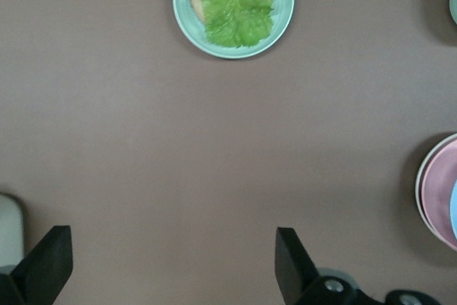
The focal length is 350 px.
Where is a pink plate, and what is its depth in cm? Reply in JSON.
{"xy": [445, 166], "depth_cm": 54.3}
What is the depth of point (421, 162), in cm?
59.2
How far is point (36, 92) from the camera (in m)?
0.60
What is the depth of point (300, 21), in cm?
59.5
